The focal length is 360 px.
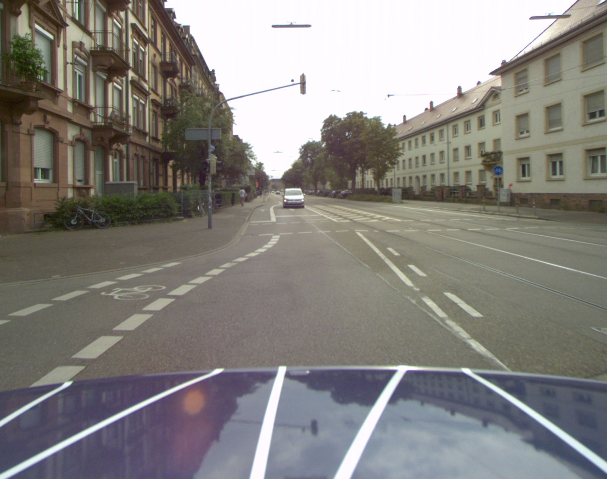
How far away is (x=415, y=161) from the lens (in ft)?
187

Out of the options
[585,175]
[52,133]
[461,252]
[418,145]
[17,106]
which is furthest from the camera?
[418,145]

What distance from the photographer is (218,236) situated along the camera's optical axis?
13.5 metres

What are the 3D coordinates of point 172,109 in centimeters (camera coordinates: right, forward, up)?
(-1060, 2683, 1043)

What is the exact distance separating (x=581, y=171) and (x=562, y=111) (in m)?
3.94

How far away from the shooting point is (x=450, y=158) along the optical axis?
46452 millimetres

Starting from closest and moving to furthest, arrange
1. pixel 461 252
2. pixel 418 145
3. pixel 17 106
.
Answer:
pixel 461 252
pixel 17 106
pixel 418 145

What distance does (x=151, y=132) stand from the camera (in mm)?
24286

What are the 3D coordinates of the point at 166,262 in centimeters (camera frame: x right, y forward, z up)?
(-345, 887, -55)

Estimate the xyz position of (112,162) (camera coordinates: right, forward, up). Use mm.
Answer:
(-10469, 18421, 4180)

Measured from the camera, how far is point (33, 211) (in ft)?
39.5

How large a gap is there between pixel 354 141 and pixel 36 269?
44.5 metres

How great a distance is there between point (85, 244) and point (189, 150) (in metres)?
17.1

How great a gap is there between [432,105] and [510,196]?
38369mm

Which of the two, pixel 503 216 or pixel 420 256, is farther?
pixel 503 216

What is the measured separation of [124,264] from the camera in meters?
8.48

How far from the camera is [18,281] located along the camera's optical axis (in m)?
6.90

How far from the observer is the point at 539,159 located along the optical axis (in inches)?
933

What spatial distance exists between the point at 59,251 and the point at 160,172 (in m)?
18.5

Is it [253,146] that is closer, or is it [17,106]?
[17,106]

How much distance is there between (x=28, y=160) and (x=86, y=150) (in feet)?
14.8

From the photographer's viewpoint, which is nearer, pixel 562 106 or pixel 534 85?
pixel 562 106

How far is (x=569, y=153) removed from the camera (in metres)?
21.2
